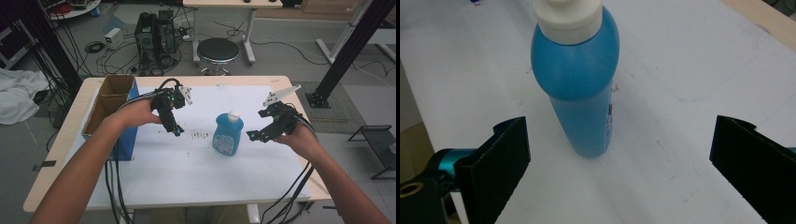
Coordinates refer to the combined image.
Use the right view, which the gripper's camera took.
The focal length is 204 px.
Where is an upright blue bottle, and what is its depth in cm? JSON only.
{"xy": [580, 88], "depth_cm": 10.7}
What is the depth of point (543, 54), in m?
0.104
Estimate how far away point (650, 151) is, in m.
0.250
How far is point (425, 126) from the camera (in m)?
0.271
